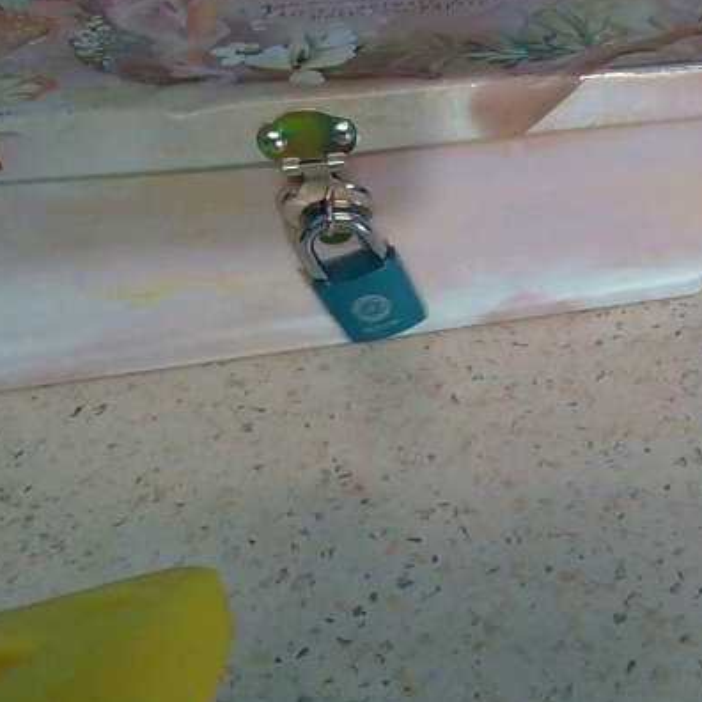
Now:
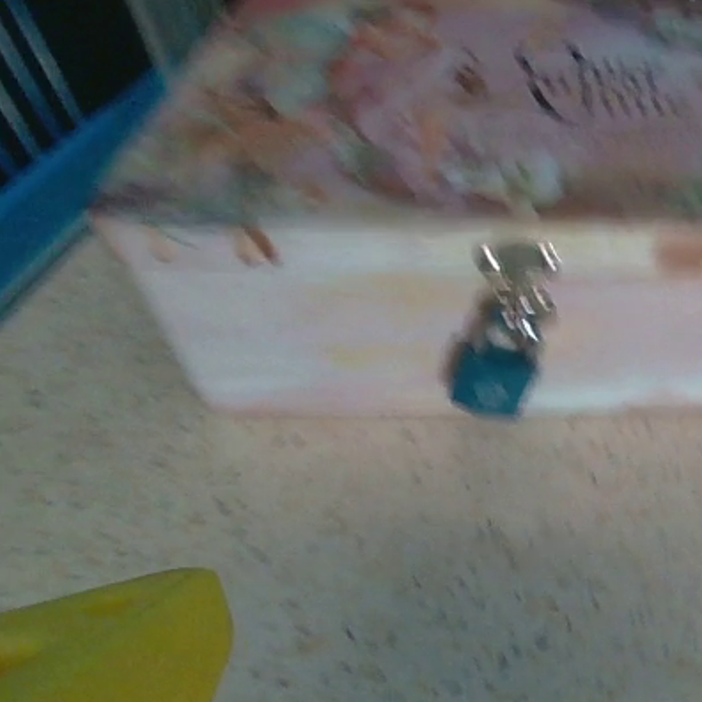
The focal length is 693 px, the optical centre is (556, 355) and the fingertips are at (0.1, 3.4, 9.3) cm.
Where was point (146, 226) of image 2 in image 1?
out of view
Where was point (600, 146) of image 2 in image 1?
[404, 13]
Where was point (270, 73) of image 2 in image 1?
out of view
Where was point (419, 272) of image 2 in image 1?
[189, 166]
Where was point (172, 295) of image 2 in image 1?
out of view
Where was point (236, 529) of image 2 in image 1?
[26, 519]
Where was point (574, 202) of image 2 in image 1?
[373, 69]
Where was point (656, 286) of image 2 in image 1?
[483, 155]
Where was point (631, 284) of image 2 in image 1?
[454, 156]
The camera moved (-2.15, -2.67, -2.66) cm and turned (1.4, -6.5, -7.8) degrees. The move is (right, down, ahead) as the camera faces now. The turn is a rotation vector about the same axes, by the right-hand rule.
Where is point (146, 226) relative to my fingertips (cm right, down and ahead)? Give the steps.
Same point in image 1: out of view, so can't triangulate
Estimated depth ~ 18.7 cm
Right of the camera = (x - centre x) * depth / focal length = (146 - 556) * 18.7 / 693 = -11.1 cm
Down from the camera = (y - centre y) * depth / focal length = (226 - 355) * 18.7 / 693 = -3.5 cm
Offset = (right, down, depth) - fingertips = (-11.1, -3.5, 18.7) - (0.1, 3.4, 9.3) = (-11.2, -6.9, 9.4) cm
Between the fingers? no
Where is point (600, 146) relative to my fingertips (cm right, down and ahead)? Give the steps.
Same point in image 1: (404, 13)
Lens distortion: small
With the camera's turn undone = (404, 13) rotated by (-1.4, 6.5, 7.8) degrees = (531, 27)
Parallax in y = 27 - 146 = -119 px
Pixels from centre = 27 - 355 = -328 px
Depth = (focal length * move down - pixels from centre * move ahead) / parallax = (693 * (-2.67) - (-328) * (-2.66)) / (-119) = (-1850.31 - 872.48) / (-119) = -2722.79 / (-119) = 22.9 cm
Right of the camera = (x - centre x) * depth / focal length = (600 - 556) * 22.9 / 693 = 1.5 cm
Down from the camera = (y - centre y) * depth / focal length = (146 - 355) * 22.9 / 693 = -6.9 cm
Offset = (right, down, depth) - fingertips = (1.5, -6.9, 22.9) - (0.1, 3.4, 9.3) = (1.4, -10.3, 13.6) cm
Between the fingers? no
